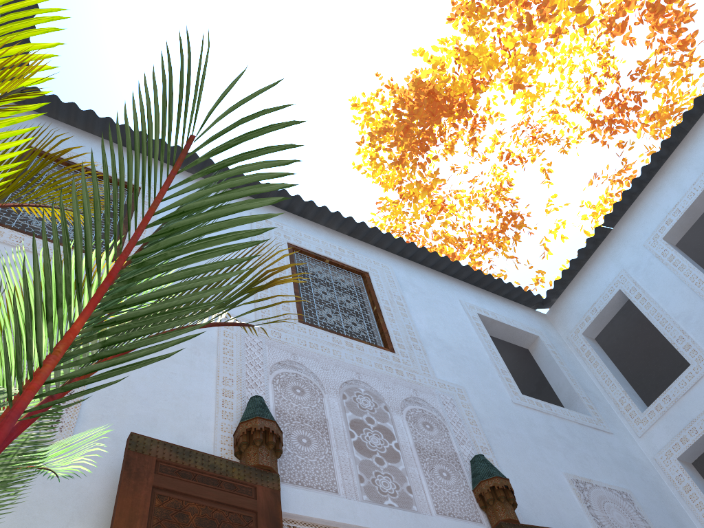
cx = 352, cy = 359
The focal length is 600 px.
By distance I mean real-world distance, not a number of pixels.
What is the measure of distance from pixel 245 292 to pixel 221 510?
1.08 metres

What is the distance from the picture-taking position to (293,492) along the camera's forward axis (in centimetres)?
236

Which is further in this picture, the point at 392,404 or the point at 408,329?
the point at 408,329

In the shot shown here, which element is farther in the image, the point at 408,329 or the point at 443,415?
the point at 408,329

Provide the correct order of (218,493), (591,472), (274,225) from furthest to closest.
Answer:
(274,225) > (591,472) > (218,493)

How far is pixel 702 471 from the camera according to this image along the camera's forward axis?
23.8 feet

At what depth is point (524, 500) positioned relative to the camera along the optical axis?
3.09 m

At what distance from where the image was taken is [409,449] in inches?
117

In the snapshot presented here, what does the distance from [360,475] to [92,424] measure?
1115mm

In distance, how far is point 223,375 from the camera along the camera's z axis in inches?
108

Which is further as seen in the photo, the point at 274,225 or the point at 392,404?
the point at 274,225

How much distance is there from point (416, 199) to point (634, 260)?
508 centimetres

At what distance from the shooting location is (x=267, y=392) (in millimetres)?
2785

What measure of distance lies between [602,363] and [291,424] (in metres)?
3.11

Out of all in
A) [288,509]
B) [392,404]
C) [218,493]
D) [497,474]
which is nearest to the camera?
[218,493]

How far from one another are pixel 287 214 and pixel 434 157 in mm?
5231

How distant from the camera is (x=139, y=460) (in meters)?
2.00

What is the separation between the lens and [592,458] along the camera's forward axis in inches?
150

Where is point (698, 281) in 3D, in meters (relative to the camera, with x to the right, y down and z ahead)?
(2.43, -0.54, 4.22)

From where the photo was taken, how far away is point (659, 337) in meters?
6.00

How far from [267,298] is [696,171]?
442 centimetres

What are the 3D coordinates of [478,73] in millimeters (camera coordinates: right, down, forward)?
(1795, -4058, 8567)

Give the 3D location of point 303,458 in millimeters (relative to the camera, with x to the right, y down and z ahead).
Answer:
(-206, 421, 2559)
